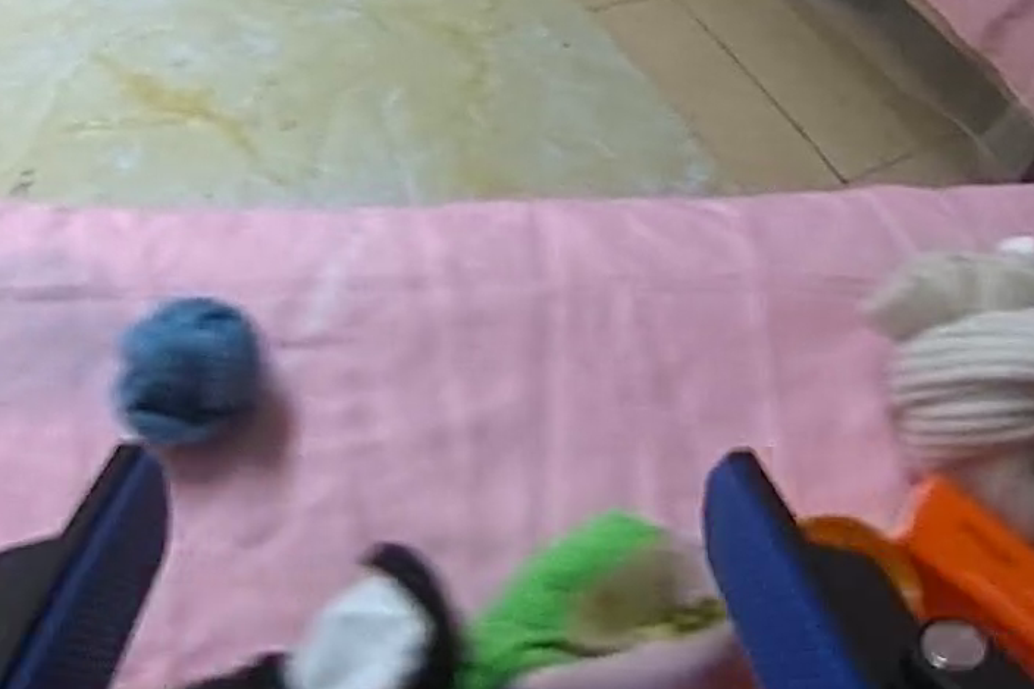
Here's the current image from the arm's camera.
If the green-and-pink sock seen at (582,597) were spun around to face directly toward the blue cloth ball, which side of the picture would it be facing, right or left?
left
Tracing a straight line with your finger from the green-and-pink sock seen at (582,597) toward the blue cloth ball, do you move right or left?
left
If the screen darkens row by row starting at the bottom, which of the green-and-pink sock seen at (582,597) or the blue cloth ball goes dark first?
the green-and-pink sock
